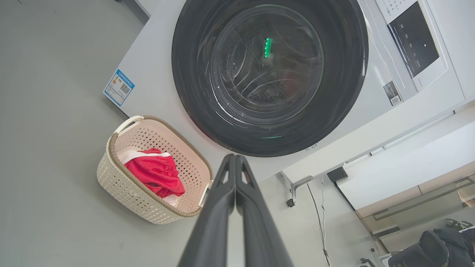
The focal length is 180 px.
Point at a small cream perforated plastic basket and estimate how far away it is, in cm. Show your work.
Pixel: (149, 134)
Opposite edges: (129, 209), (183, 137)
Apparent size = √((183 - 129)² + (209 - 137)²) = 90 px
True size ≈ 24.0 cm
Distance = focal length · true size / apparent size = 180 · 24.0 / 90 = 48.0 cm
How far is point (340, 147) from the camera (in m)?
1.08
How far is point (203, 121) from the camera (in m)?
0.51
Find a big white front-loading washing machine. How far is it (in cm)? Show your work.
Pixel: (266, 75)
Opposite edges: (104, 90), (420, 90)
Apparent size = 420 - 104 = 316 px
True size ≈ 88.3 cm
Distance = focal length · true size / apparent size = 180 · 88.3 / 316 = 50.3 cm
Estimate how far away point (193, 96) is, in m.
0.48
